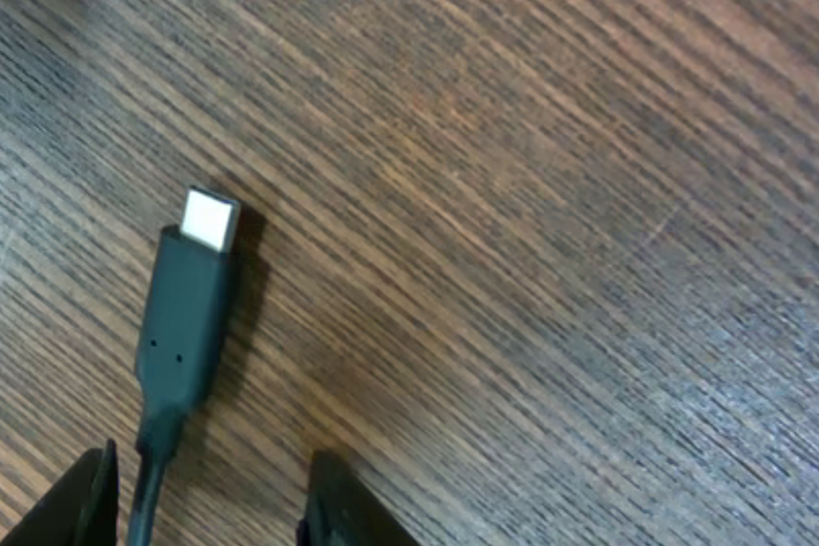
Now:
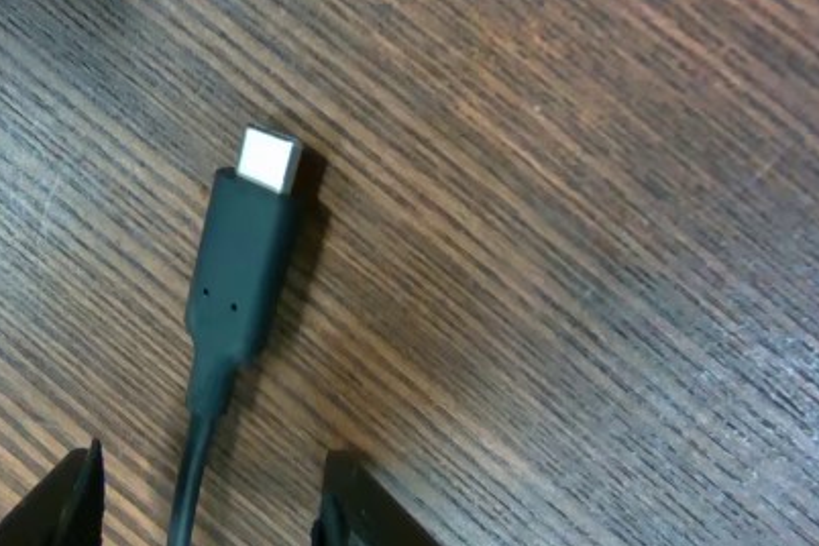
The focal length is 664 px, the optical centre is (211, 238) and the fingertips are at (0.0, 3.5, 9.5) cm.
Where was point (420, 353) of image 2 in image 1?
[357, 398]
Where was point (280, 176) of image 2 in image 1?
[220, 236]
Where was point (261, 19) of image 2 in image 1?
[202, 88]
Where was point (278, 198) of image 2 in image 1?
[218, 256]
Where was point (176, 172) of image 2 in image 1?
[125, 228]
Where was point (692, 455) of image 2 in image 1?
[607, 491]
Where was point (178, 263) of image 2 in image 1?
[128, 314]
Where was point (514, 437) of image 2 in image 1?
[446, 476]
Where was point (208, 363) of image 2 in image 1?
[156, 411]
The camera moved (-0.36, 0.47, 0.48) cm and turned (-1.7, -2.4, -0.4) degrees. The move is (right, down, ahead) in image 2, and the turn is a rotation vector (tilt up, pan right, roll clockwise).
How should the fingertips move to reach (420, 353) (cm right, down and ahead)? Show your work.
Match in image 1: (357, 398)
Lens distortion: small
Corrected for the turn = (357, 398) rotated by (1.7, 2.4, 0.4) degrees = (384, 380)
Parallax in x = 384 - 420 = -36 px
Pixels from centre = 384 - 211 = 173 px
Depth = (focal length · move right - pixels from centre · move ahead) / parallax = (664 · (-0.36) - 173 · 0.48) / (-36) = (-239.04 - 83.04) / (-36) = -322.08 / (-36) = 8.9 cm
Right of the camera = (x - centre x) · depth / focal length = (420 - 211) · 8.9 / 664 = 2.8 cm
Down from the camera = (y - centre y) · depth / focal length = (353 - 238) · 8.9 / 664 = 1.5 cm
Offset = (right, down, depth) - fingertips = (2.8, 1.5, 8.9) - (0.0, 3.5, 9.5) = (2.8, -2.0, -0.6) cm
Would the fingertips close on that exact spot? no
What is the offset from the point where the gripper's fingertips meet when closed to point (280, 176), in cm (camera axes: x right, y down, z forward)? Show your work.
Match in image 1: (220, 236)
Lens distortion: small
Corrected for the turn = (220, 236) rotated by (1.7, 2.4, 0.4) degrees = (248, 216)
Parallax in y = 216 - 176 = 40 px
Pixels from centre = 216 - 238 = -22 px
Depth = (focal length · move down - pixels from centre · move ahead) / parallax = (664 · 0.47 - (-22) · 0.48) / 40 = (312.08 - (-10.56)) / 40 = 322.64 / 40 = 8.1 cm
Right of the camera = (x - centre x) · depth / focal length = (280 - 211) · 8.1 / 664 = 0.8 cm
Down from the camera = (y - centre y) · depth / focal length = (176 - 238) · 8.1 / 664 = -0.8 cm
Offset = (right, down, depth) - fingertips = (0.8, -0.8, 8.1) - (0.0, 3.5, 9.5) = (0.8, -4.3, -1.4) cm
Would the fingertips close on that exact spot? no
